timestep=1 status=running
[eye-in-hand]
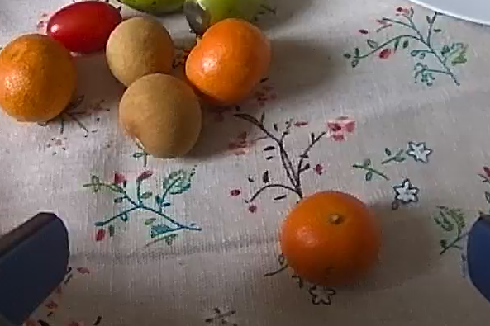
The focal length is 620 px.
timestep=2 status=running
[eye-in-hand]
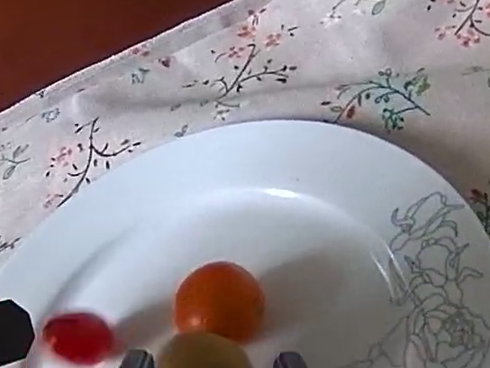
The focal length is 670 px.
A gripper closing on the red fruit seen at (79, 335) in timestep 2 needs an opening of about 0.9 in.
